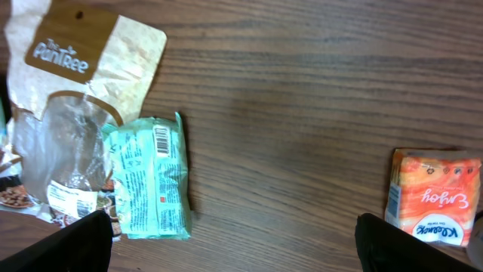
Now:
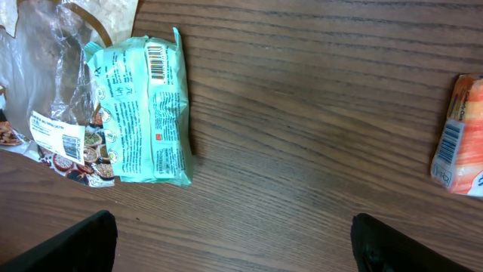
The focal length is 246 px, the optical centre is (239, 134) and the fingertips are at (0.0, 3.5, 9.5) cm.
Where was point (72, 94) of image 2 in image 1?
[87, 166]
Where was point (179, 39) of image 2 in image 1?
[180, 121]
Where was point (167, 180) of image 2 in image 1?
[170, 236]
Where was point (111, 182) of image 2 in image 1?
[117, 238]
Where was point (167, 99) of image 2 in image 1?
[170, 169]
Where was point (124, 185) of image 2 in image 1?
[127, 238]
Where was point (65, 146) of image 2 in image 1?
[78, 209]
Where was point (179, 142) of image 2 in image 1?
[180, 204]
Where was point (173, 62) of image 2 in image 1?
[175, 141]
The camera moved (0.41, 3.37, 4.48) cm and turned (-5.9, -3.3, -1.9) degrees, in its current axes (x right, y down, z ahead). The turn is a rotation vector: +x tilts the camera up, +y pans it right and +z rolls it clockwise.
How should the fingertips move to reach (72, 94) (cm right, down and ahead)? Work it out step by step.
Match in image 1: (87, 166)
Lens distortion: small
With the camera's turn undone = (87, 166) rotated by (5.9, 3.3, 1.9) degrees = (106, 135)
Shift in y = 135 − 94 = 41 px
Pixels from centre = 135 − 134 = 1 px
Depth = (focal length × move down − pixels from centre × move ahead) ÷ shift = (246 × 3.37 − 1 × 4.48) ÷ 41 = (829.02 − 4.48) ÷ 41 = 824.54 ÷ 41 = 20.1 cm
Right of the camera ≈ -13.9 cm
Down from the camera ≈ -3.3 cm
From the fingertips = (right, down, depth) − fingertips = (-13.9, -3.3, 20.1) − (0.0, 3.5, 9.5) = (-13.9, -6.8, 10.6) cm
If I closed now, would that point be between the fingertips? no
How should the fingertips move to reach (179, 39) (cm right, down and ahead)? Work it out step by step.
Match in image 1: (180, 121)
Lens distortion: small
With the camera's turn undone = (180, 121) rotated by (5.9, 3.3, 1.9) degrees = (195, 94)
Shift in y = 94 − 39 = 55 px
Pixels from centre = 94 − 134 = -40 px
Depth = (focal length × move down − pixels from centre × move ahead) ÷ shift = (246 × 3.37 − (-40) × 4.48) ÷ 55 = (829.02 − (-179.2)) ÷ 55 = 1008.22 ÷ 55 = 18.3 cm
Right of the camera = (x − centre x) × depth ÷ focal length = (179 − 239) × 18.3 ÷ 246 = -4.5 cm
Down from the camera = (y − centre y) × depth ÷ focal length = (39 − 134) × 18.3 ÷ 246 = -7.1 cm
From the fingertips = (right, down, depth) − fingertips = (-4.5, -7.1, 18.3) − (0.0, 3.5, 9.5) = (-4.5, -10.6, 8.8) cm
If I closed now, would that point be between the fingertips? no
